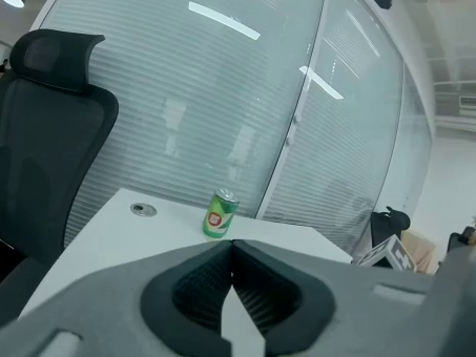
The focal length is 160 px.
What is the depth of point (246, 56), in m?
0.51
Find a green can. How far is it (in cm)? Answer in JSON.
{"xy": [223, 208], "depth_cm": 35.1}
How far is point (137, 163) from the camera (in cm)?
47.4
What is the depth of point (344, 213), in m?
0.88
